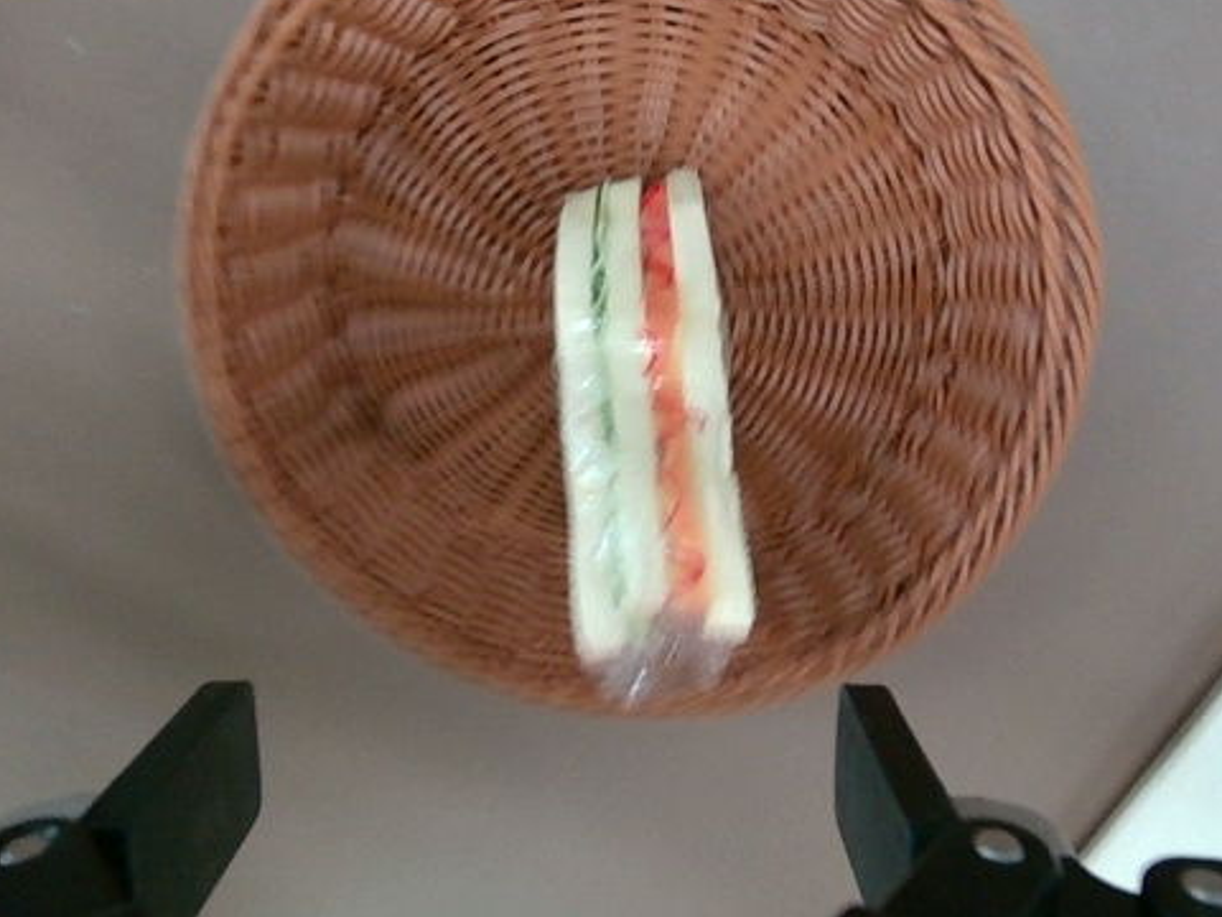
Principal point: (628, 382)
Estimate where the sandwich is relative to the camera in 3D, returning x, y, z in mm with axes x right, y forward, z up.
(7, 282, -17)
